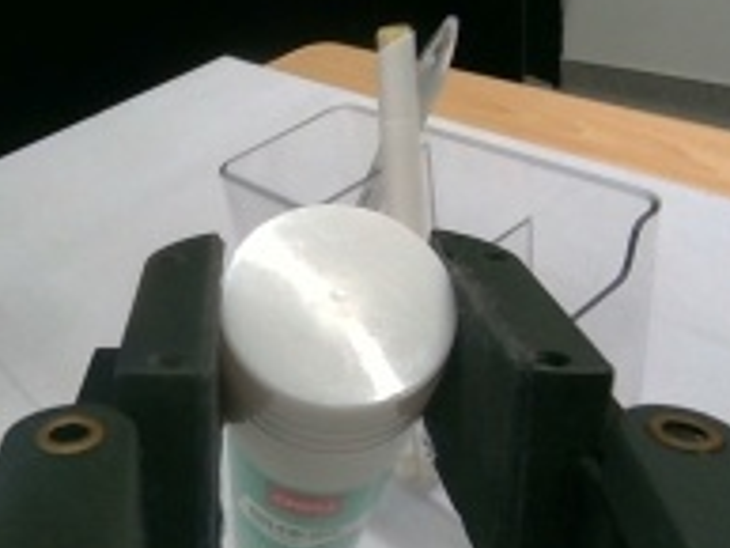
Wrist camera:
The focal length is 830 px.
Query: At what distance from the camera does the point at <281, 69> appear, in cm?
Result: 67.4
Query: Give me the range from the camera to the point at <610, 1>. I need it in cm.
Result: 183.5
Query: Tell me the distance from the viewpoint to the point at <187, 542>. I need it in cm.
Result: 7.6
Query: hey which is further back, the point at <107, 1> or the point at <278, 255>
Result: point at <107, 1>
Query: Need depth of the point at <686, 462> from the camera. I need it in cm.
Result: 6.9
